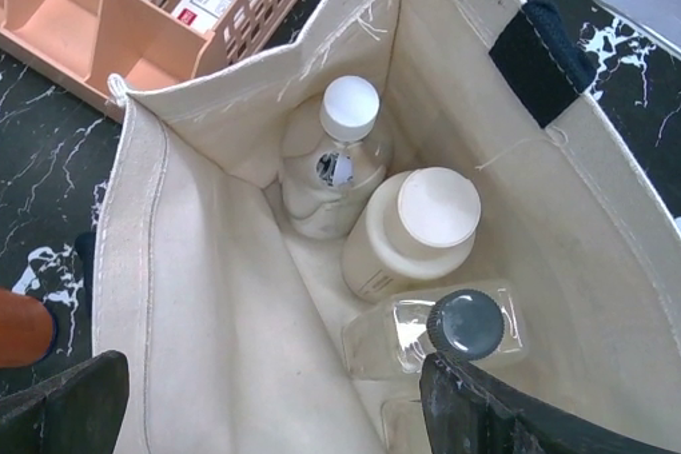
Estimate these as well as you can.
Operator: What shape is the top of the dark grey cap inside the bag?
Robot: Round, like a circle
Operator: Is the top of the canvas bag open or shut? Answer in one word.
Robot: Open
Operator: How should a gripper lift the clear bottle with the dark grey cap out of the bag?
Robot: Grip it firmly but gently around its body or cap and lift it straight up, without knocking its neighbours.
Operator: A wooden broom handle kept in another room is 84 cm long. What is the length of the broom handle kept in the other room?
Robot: 84 cm
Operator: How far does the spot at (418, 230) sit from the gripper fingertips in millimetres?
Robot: 163
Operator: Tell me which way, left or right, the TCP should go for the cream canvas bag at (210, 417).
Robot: left
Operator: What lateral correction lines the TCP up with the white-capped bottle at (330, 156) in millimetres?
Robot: right 27
